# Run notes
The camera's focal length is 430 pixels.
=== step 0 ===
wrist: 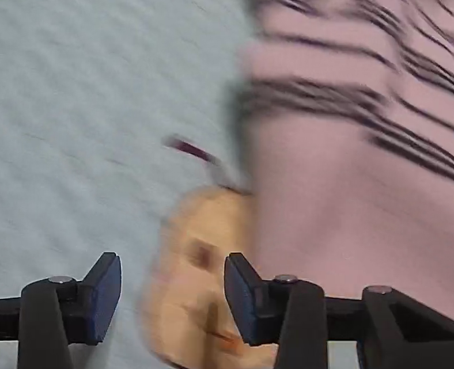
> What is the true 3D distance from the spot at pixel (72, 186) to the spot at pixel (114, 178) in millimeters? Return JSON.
{"value_mm": 20}
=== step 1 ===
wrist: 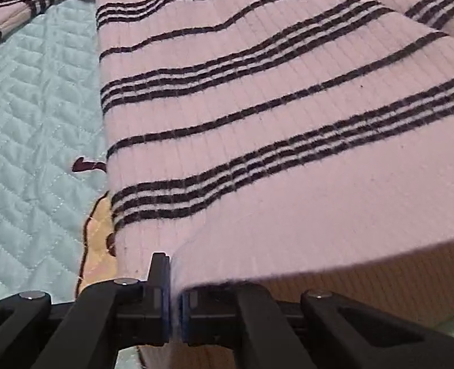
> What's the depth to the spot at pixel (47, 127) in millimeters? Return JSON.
{"value_mm": 265}
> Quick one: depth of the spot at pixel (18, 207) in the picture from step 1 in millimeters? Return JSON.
{"value_mm": 232}
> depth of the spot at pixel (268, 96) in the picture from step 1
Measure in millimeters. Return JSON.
{"value_mm": 232}
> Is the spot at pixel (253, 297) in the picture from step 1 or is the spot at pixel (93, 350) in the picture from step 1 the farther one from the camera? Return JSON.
{"value": "spot at pixel (253, 297) in the picture from step 1"}
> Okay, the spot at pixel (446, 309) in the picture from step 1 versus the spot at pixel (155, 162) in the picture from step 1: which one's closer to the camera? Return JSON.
{"value": "spot at pixel (446, 309) in the picture from step 1"}
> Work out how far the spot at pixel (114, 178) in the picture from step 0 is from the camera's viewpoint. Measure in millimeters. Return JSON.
{"value_mm": 201}
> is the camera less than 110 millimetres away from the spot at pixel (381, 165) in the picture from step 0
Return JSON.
{"value": false}
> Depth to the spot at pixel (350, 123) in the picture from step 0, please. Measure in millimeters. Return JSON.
{"value_mm": 215}
